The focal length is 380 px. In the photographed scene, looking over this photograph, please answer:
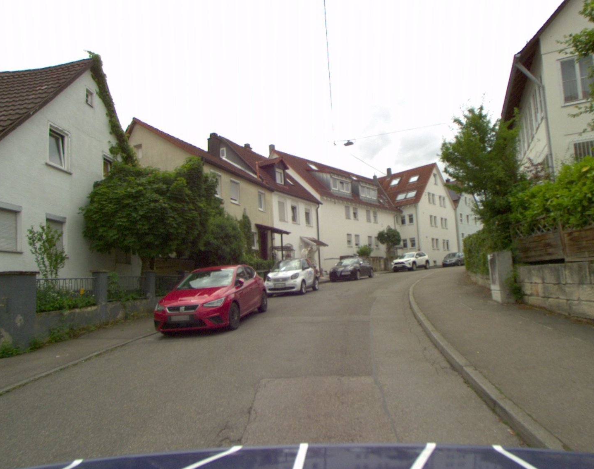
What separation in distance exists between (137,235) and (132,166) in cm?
451

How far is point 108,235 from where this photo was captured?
36.1ft

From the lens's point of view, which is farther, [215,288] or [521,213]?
[215,288]

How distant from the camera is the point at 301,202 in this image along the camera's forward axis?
90.6ft

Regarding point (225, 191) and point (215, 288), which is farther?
point (225, 191)

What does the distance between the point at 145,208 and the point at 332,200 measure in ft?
82.1

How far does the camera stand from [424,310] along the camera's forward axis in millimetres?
9233

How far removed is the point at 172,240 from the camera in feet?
38.2

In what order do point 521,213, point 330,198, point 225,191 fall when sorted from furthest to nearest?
point 330,198 > point 225,191 > point 521,213

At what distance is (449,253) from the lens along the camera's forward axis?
46.8m

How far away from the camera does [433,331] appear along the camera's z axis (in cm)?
685

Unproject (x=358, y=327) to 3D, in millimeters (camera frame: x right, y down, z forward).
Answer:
(1400, 2078, 8304)

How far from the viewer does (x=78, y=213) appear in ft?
37.4

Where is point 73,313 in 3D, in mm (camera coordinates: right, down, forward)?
(-5224, 1858, 8877)

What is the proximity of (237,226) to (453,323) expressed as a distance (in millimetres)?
11478

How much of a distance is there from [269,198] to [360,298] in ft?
40.9

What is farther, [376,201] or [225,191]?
[376,201]

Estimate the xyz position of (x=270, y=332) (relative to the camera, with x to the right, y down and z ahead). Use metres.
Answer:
(-0.57, 2.15, 8.11)

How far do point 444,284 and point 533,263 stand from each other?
21.8ft

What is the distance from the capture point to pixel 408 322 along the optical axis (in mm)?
8401

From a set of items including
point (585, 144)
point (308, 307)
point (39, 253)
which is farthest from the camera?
point (585, 144)

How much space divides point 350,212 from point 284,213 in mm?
12936

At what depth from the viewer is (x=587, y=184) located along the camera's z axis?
231 inches
